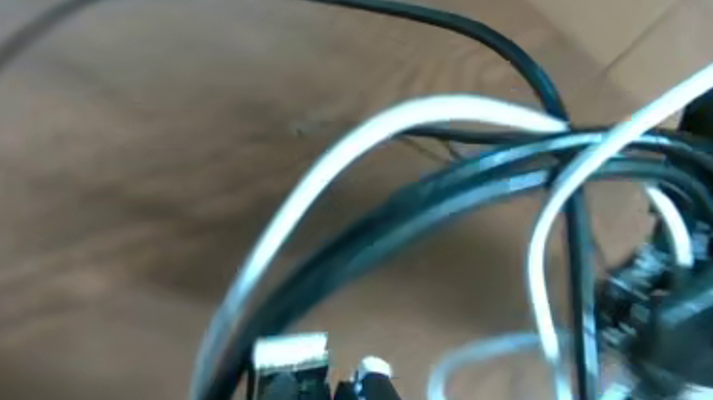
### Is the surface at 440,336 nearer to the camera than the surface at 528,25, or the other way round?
the surface at 440,336

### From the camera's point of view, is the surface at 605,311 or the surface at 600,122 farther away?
the surface at 600,122

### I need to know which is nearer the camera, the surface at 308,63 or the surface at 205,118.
the surface at 205,118

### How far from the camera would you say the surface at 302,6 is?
roughly 21.7 inches

